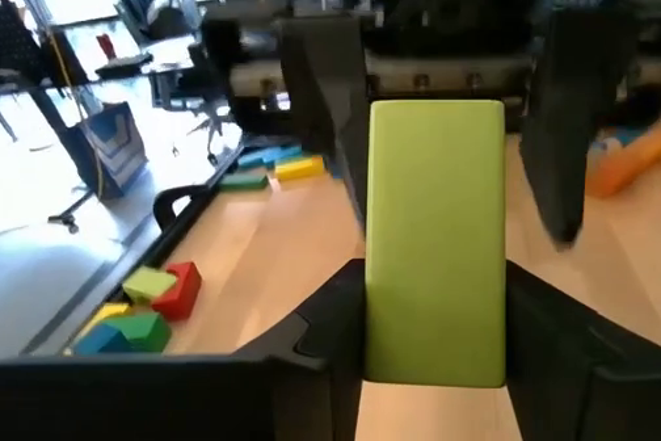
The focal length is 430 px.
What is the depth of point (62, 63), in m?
1.933
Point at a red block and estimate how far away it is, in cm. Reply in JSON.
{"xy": [172, 305], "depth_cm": 42.6}
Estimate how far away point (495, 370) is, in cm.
8.4
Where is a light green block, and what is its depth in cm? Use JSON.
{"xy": [434, 206], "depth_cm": 8.8}
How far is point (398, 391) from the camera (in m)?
0.334
